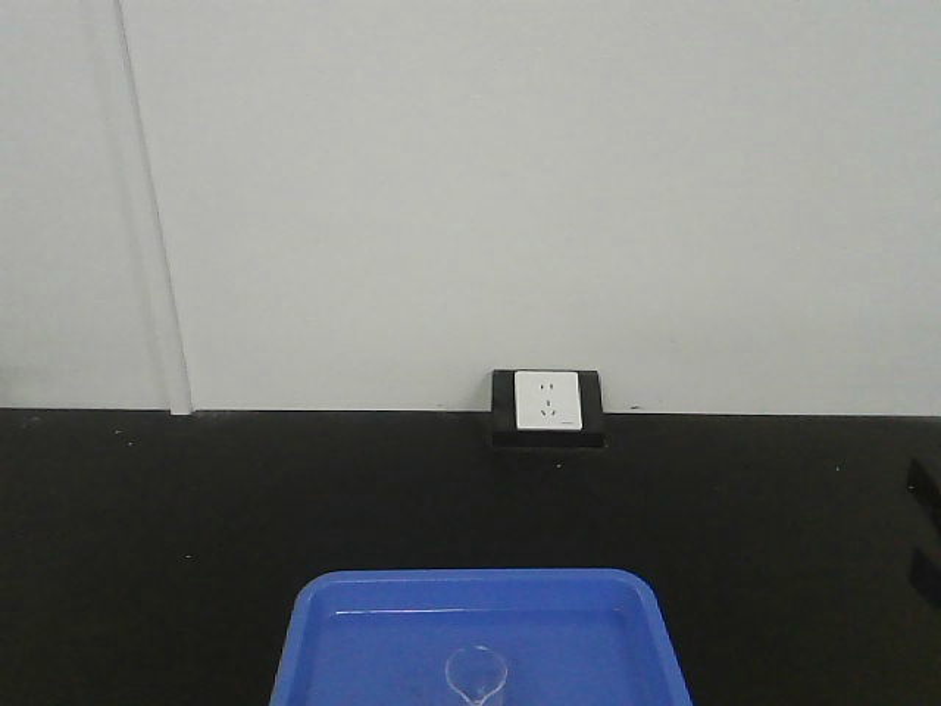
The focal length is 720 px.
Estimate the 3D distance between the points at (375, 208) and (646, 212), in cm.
33.9
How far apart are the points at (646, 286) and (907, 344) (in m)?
0.372
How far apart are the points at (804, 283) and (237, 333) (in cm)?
75.9
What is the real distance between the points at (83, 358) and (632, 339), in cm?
75.8
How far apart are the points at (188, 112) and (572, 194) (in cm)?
47.4
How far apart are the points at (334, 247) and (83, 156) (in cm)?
32.0
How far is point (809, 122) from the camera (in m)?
0.860
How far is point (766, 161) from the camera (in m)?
0.886
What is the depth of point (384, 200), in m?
0.906
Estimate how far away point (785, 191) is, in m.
0.901
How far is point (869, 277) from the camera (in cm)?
93.9
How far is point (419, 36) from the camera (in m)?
0.826
